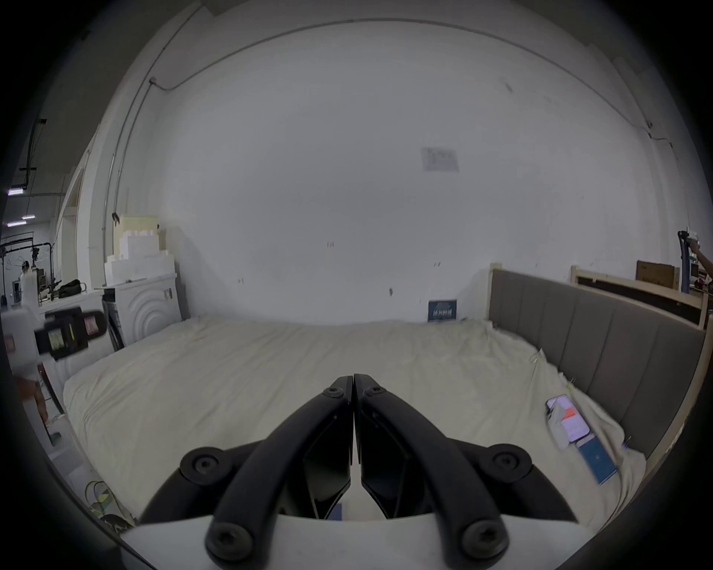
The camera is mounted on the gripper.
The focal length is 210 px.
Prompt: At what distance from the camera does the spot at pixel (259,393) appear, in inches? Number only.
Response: 21.3

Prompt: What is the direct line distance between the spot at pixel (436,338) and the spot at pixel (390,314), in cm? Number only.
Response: 37.5

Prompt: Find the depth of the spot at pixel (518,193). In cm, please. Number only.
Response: 101.2

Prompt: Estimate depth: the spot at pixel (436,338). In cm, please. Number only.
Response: 89.2

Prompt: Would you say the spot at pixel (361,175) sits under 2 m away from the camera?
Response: Yes

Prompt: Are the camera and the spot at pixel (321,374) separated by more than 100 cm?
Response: No

